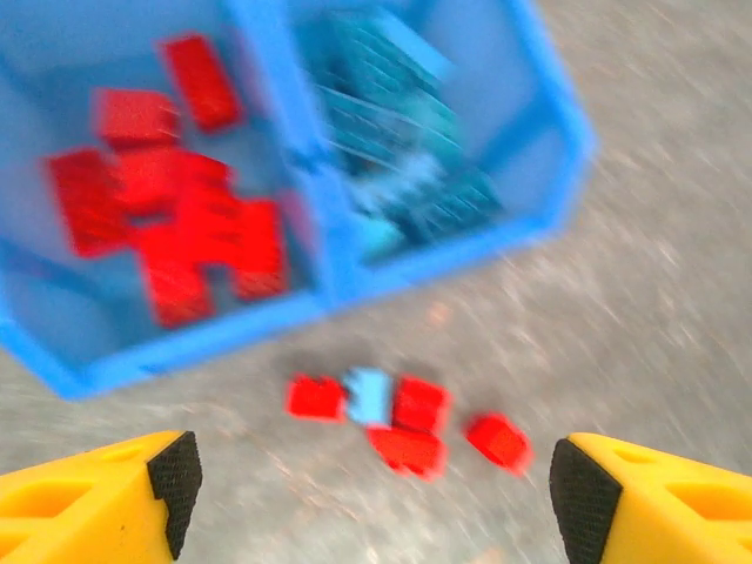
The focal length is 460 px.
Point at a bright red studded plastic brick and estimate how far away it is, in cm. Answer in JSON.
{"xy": [82, 175], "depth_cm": 28.0}
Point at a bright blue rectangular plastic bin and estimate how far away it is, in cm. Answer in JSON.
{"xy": [76, 323], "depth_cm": 24.8}
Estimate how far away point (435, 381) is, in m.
0.326
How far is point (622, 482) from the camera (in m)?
0.070
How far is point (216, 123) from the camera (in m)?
0.315
